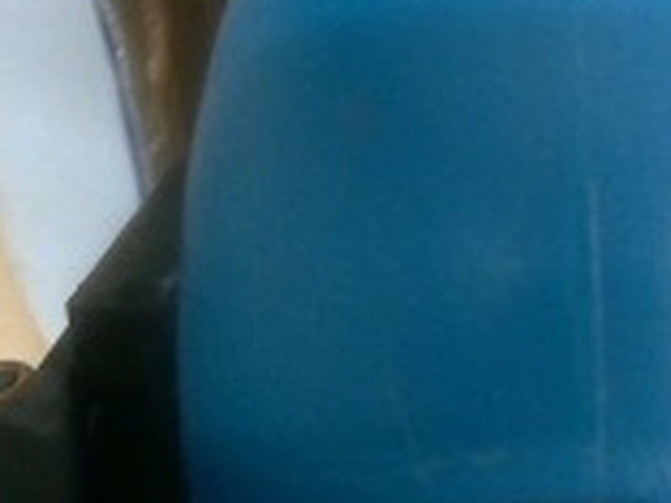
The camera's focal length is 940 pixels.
Q1. how much further back is the spot at pixel [2, 277] compared to the blue bottle @ [582, 221]
No need to be exact. Reply in plain English.
A1. The spot at pixel [2, 277] is farther by 293 millimetres.

Q2. What's the camera depth reading for the spot at pixel [604, 135]? No need to be exact. Reply in plain English.
A2. Close to 62 millimetres.

Q3. The spot at pixel [341, 238] — depth? No need to be exact. Reply in plain English.
A3. I'd estimate 66 millimetres.

Q4. What's the distance from my viewpoint to the spot at pixel [415, 83]? No need to be exact. Reply in plain English.
A4. I'd estimate 65 millimetres.

Q5. Let me know the depth of the spot at pixel [427, 113]. No need to be exact. Reply in plain English.
A5. Roughly 65 millimetres from the viewpoint.

